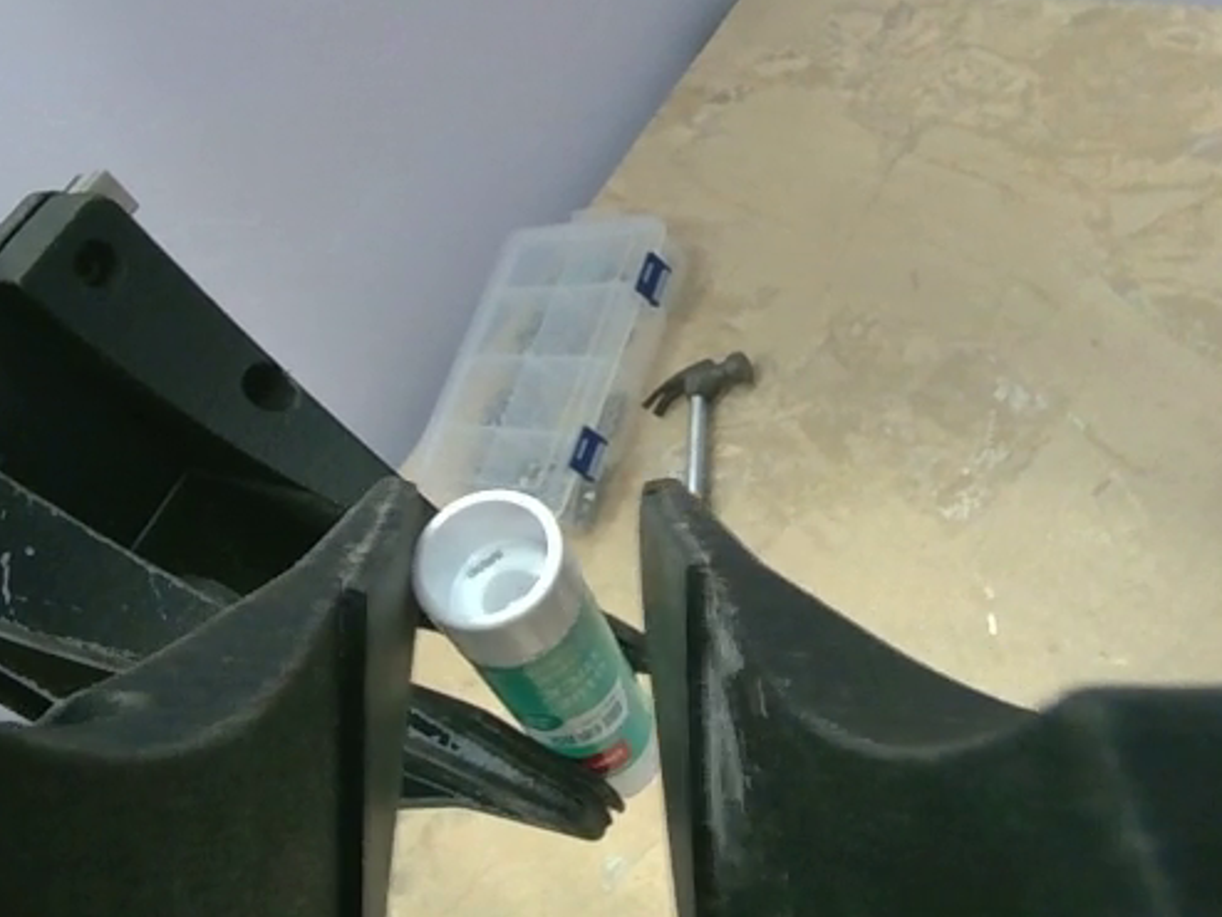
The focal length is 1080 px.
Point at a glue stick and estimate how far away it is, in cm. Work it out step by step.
Location: (504, 596)
Endpoints: (485, 678), (603, 618)
Apparent span = sqrt((603 - 485)^2 + (678 - 618)^2) = 132 px
Actual span ≈ 1.7 cm
Distance from the camera = focal length * actual span / apparent span = 1080 * 1.7 / 132 = 13.9 cm
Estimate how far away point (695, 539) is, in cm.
12.7
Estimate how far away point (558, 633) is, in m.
0.136
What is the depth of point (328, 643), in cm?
10.4
